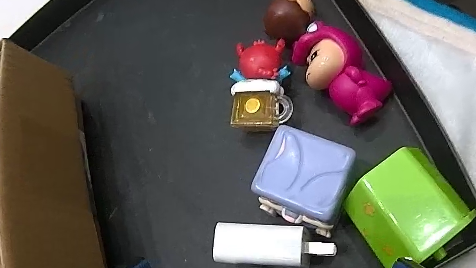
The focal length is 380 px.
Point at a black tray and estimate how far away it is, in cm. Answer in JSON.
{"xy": [145, 33], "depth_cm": 30.2}
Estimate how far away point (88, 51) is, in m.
0.320
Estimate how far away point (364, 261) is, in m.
0.205
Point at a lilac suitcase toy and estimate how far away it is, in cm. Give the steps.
Position in the image: (302, 176)
Opposite edges: (287, 220), (317, 137)
Size in the image = sqrt((317 - 287)^2 + (220 - 137)^2) = 88 px
Physical size ≈ 4.7 cm
Distance = focal length * physical size / size in the image = 380 * 4.7 / 88 = 20.3 cm
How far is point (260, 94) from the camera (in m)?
0.231
